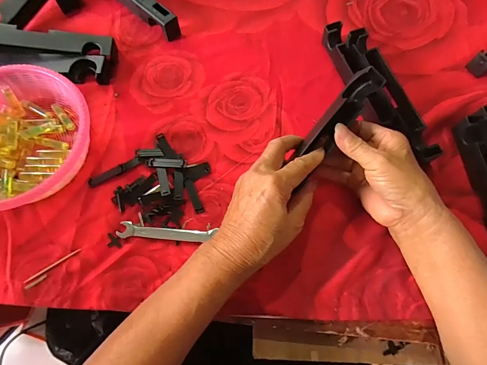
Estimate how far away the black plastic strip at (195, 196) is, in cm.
34.9
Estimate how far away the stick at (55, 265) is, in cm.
31.9
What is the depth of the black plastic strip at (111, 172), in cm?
35.8
